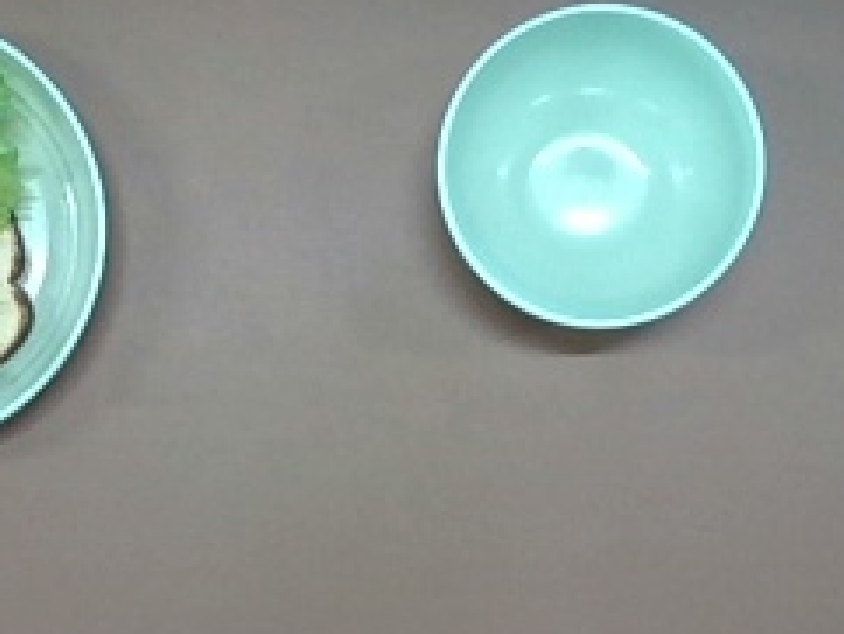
[request] If this photo were printed on thin paper and viewed from the back against a light, which side would the green bowl located at [600, 162] be on, left or right?
[reply] left
[request] Suppose a toy car drives from the green bowl located at [600, 162] straight to the photo's right side. Does it have to cross the middle of the photo?
[reply] no
